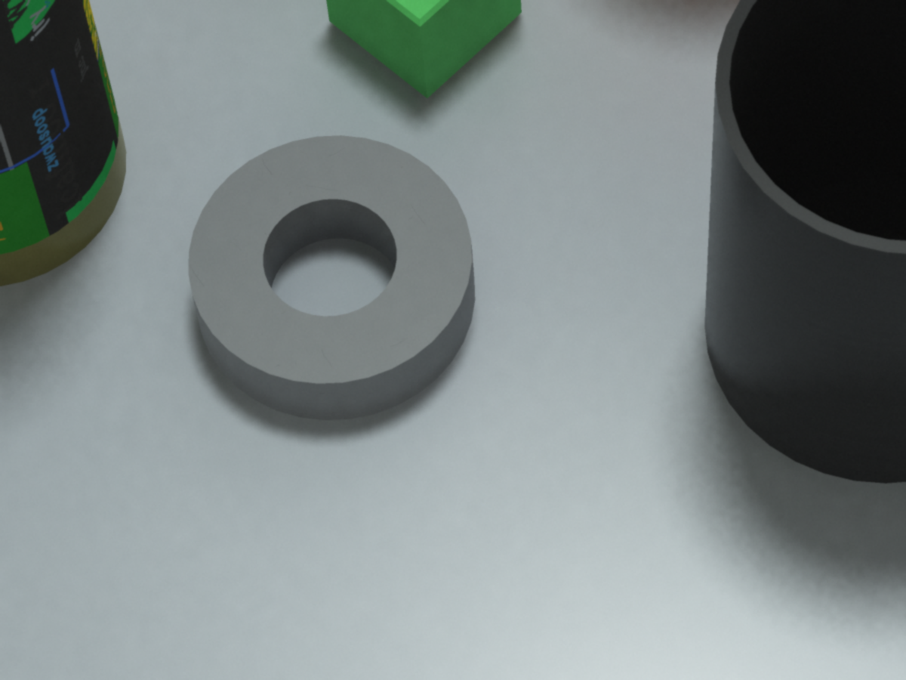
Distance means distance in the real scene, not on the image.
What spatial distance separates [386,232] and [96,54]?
0.267 ft

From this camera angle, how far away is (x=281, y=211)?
2.608 ft

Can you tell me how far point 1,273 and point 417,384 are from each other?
0.11 meters

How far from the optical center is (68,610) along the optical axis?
0.77 metres

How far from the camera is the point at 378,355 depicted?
77.5 cm

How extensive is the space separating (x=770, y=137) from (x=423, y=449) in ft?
0.36

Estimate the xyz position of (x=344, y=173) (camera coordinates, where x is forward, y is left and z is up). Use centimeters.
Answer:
(79.9, 2.6, 4.0)

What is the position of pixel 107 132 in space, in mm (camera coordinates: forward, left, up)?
(798, 83, 50)

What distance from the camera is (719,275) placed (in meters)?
0.75

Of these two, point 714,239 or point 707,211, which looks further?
point 707,211

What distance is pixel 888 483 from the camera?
30.50 inches

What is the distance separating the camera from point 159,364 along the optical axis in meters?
0.80

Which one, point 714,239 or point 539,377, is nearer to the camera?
point 714,239

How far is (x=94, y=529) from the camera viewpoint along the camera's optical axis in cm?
77.9

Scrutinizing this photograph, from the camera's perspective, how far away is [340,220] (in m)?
0.81

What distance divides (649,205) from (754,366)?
73 mm

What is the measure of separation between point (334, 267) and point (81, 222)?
63mm

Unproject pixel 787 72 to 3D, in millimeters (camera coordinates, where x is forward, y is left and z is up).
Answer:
(753, -76, 61)

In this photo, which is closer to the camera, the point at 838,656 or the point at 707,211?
the point at 838,656

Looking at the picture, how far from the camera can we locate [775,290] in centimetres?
71.7

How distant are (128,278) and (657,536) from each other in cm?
14.6
